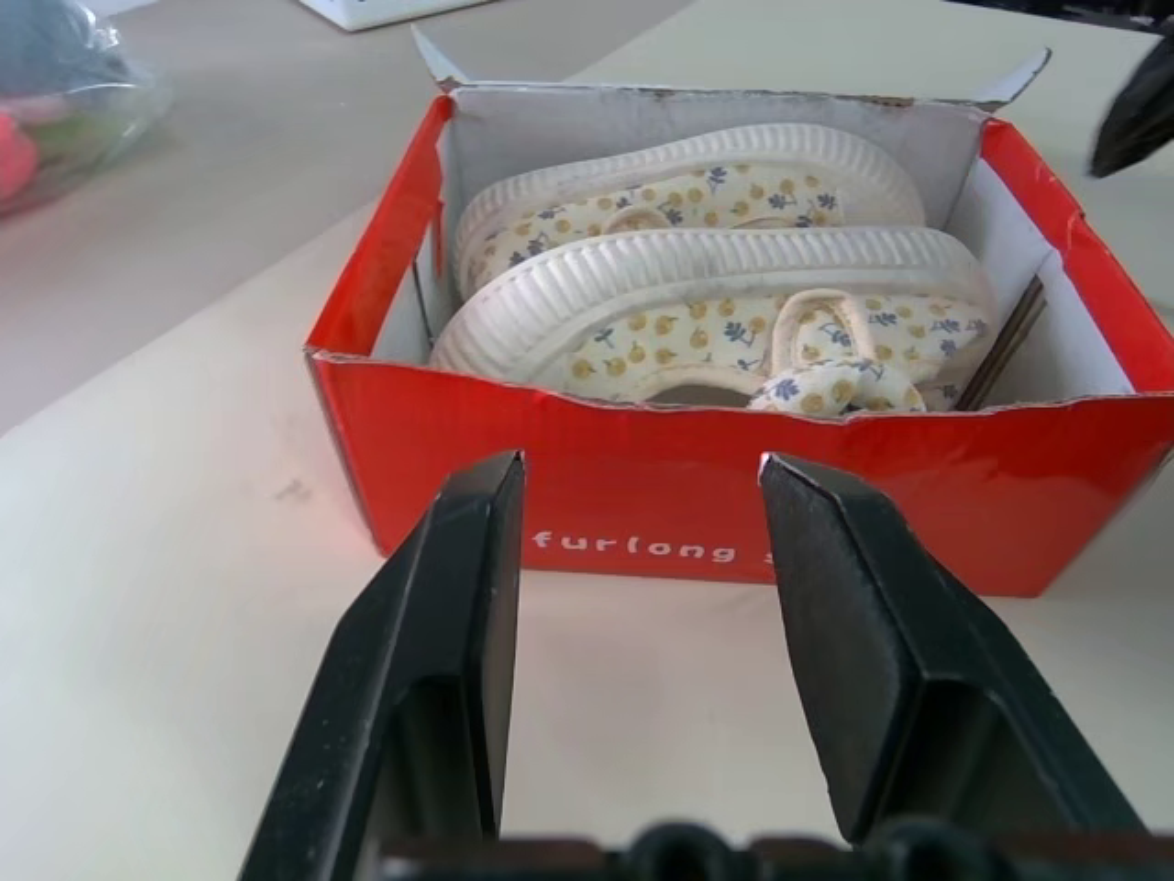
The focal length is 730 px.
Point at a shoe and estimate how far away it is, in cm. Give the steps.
Position in the image: (753, 175)
Edges: (458, 236), (898, 165)
Span in the image = √((898 - 458)² + (236 - 165)²) = 446 px
True span ≈ 14.5 cm
Depth = focal length · true span / span in the image = 730 · 14.5 / 446 = 23.7 cm
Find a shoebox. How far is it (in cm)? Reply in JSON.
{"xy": [637, 490], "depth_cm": 16.5}
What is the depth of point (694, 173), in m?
0.234
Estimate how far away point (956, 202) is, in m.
0.248
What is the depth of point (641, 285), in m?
0.180
